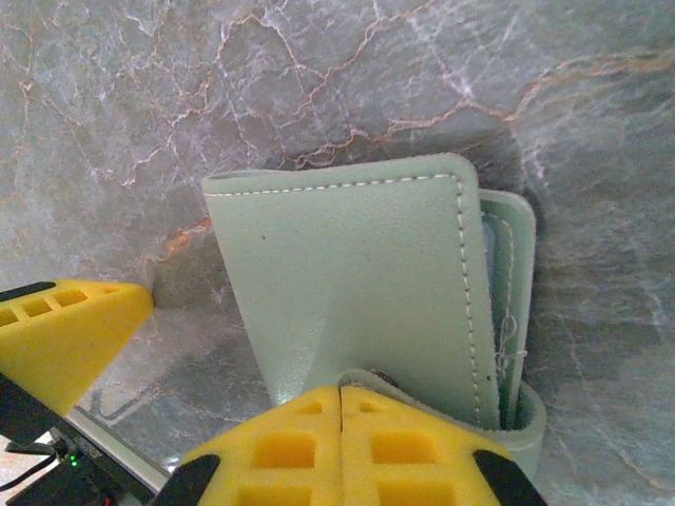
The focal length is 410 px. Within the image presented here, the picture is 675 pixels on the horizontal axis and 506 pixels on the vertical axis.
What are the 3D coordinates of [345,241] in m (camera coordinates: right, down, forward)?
(0.001, -0.002, 0.084)

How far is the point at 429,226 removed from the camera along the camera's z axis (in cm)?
7.3

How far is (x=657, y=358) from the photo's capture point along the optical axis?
0.239 ft

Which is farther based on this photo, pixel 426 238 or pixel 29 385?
pixel 29 385

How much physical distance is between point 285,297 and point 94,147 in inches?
4.61

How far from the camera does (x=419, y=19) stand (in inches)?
2.93

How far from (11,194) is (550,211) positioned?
0.29m

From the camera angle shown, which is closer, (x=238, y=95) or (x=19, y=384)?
(x=238, y=95)

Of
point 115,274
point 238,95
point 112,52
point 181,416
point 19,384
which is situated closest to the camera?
point 238,95

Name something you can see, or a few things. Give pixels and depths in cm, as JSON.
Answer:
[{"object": "card holder", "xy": [359, 285], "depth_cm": 8.6}, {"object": "bench", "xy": [316, 84], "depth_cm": 9.2}]

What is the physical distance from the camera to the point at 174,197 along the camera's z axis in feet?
0.47

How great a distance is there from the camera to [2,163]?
0.23 meters

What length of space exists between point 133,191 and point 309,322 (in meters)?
0.10

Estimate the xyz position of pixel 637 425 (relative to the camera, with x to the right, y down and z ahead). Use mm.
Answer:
(58, 34, 80)

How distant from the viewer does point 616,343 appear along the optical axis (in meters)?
0.08

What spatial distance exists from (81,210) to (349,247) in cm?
16.7

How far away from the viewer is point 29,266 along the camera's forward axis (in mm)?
280

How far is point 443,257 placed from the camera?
0.244ft
